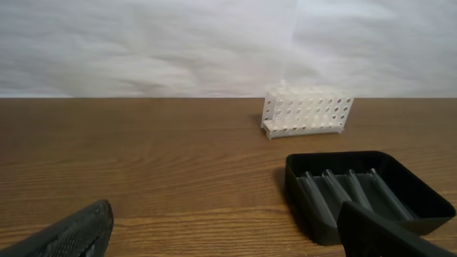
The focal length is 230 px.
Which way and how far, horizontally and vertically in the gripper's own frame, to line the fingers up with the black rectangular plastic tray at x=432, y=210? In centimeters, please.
27.2 centimeters right, 15.8 centimeters down
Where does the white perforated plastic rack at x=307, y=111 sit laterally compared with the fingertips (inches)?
6.3 inches right
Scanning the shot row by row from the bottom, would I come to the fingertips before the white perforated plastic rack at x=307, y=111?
yes
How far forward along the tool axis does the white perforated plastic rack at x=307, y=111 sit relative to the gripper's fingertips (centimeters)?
roughly 37.5 centimeters
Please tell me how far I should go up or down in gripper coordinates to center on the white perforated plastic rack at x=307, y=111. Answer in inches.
4.0 inches down
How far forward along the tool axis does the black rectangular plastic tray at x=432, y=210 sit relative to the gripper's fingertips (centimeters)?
roughly 16.2 centimeters
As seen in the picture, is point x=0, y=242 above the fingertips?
no
